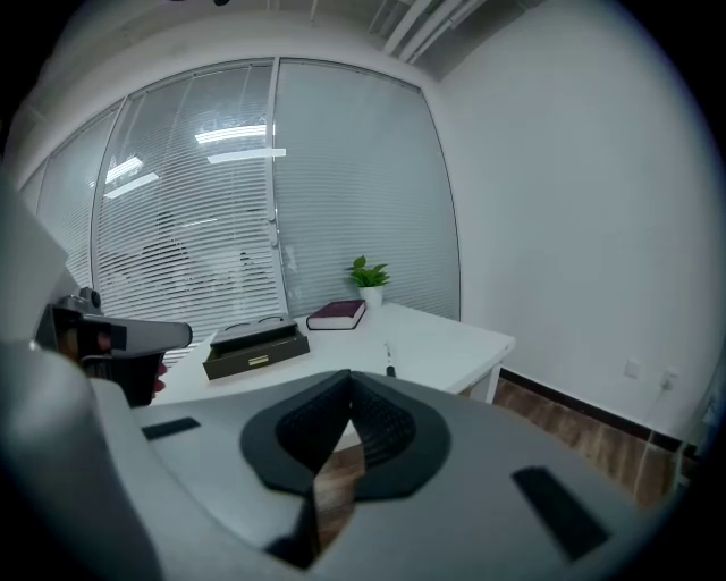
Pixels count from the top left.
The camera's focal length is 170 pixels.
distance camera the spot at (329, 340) 44.5 cm
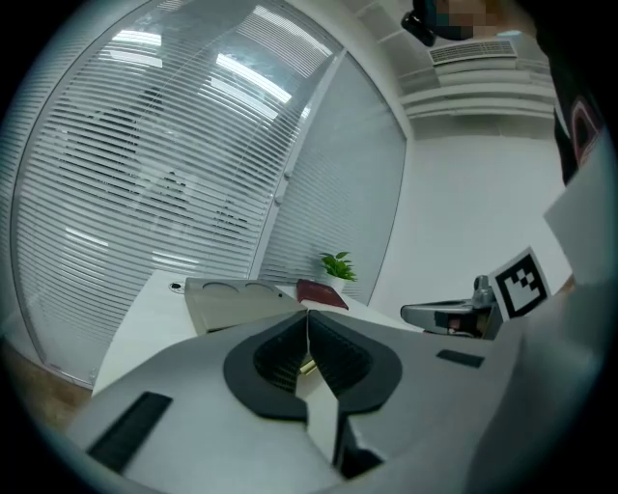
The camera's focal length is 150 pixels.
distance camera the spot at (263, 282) 42.7 cm
